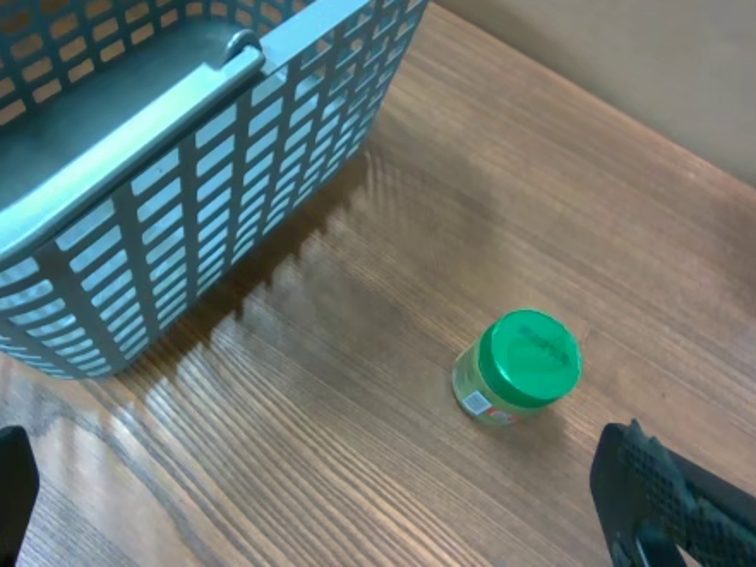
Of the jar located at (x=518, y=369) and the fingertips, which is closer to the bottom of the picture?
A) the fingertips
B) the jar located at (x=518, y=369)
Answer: A)
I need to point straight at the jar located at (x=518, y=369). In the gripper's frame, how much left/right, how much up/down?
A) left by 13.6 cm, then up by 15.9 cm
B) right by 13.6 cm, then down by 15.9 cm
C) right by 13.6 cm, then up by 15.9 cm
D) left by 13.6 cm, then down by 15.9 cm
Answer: B)
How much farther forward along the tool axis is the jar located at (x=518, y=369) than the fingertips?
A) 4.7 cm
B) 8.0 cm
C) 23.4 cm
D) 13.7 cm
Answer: C)
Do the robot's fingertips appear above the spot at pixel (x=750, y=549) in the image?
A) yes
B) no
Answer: A)
